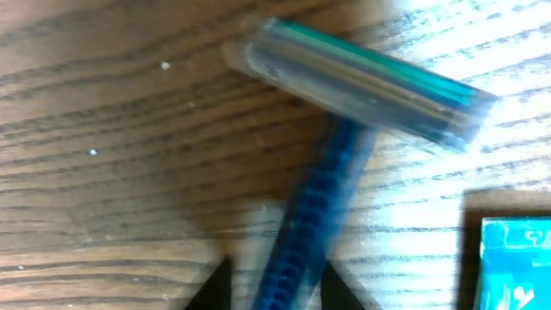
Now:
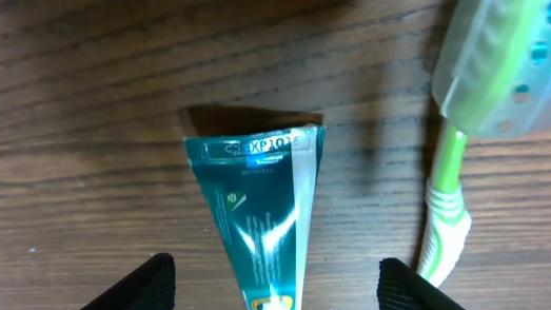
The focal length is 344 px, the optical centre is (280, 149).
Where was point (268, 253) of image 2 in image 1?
out of view
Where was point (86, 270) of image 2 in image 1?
out of view
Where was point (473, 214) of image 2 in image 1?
out of view
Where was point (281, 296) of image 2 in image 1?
out of view
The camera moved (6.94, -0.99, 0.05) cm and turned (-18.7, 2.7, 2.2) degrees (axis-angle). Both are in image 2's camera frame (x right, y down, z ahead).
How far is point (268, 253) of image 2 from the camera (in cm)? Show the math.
Same point in image 1: out of view, so can't triangulate
Depth: about 9.3 cm
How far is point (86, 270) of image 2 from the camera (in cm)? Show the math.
Same point in image 1: out of view, so can't triangulate
Depth: about 15.1 cm
